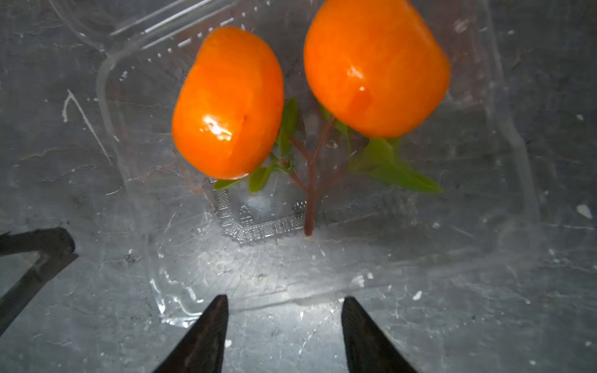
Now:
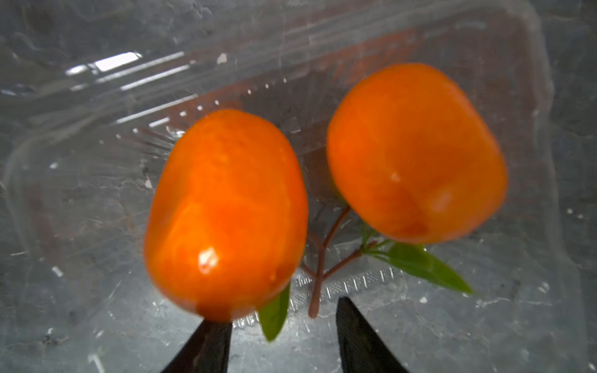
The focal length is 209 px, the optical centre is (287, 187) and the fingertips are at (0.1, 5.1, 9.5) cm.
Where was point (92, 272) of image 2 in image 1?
[156, 206]
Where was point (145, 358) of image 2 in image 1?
[193, 274]
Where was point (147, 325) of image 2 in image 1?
[194, 247]
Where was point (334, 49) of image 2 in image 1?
out of view
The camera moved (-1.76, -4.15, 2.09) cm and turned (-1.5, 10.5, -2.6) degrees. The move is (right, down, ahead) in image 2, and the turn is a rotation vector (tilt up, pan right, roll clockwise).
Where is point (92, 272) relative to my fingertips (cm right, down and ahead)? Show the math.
In image 1: (156, 206)
Lens distortion: small
With the camera's turn undone = (156, 206) rotated by (1.5, -10.5, 2.6) degrees = (95, 195)
Disparity in y = 195 - 272 = -77 px
Pixels from centre = 195 - 187 = 8 px
Depth = (focal length * move down - pixels from centre * move ahead) / disparity = (209 * (-4.15) - 8 * 2.09) / (-77) = (-867.35 - 16.72) / (-77) = -884.07 / (-77) = 11.5 cm
Right of the camera: about -10.7 cm
Down from the camera: about 4.4 cm
From the fingertips = (right, down, depth) - fingertips = (-10.7, 4.4, 11.5) - (0.1, 5.1, 9.5) = (-10.8, -0.7, 2.0) cm
Would closing now pinch that exact spot? no
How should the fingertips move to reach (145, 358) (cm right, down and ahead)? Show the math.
In image 1: (193, 274)
Lens distortion: small
With the camera's turn undone = (193, 274) rotated by (1.5, -10.5, 2.6) degrees = (139, 271)
Disparity in y = 271 - 358 = -87 px
Pixels from centre = 271 - 187 = 84 px
Depth = (focal length * move down - pixels from centre * move ahead) / disparity = (209 * (-4.15) - 84 * 2.09) / (-87) = (-867.35 - 175.56) / (-87) = -1042.91 / (-87) = 12.0 cm
Right of the camera: about -8.1 cm
Down from the camera: about 9.2 cm
From the fingertips = (right, down, depth) - fingertips = (-8.1, 9.2, 12.0) - (0.1, 5.1, 9.5) = (-8.2, 4.1, 2.5) cm
Would closing now pinch that exact spot? no
